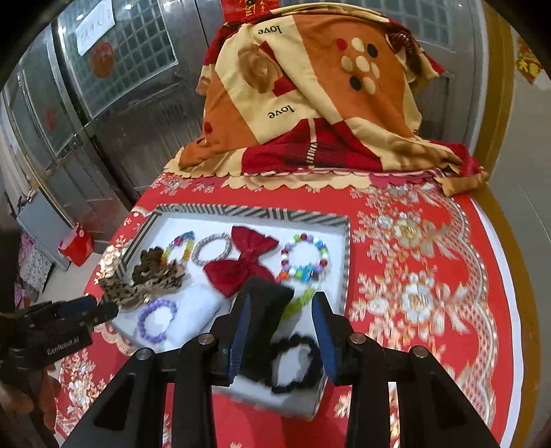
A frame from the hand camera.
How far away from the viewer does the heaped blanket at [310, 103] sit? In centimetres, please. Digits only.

38.2

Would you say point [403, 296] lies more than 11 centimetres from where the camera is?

Yep

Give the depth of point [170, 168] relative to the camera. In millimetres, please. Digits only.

498

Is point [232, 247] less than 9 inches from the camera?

Nope

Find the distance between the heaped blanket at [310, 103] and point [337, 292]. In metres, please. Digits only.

0.388

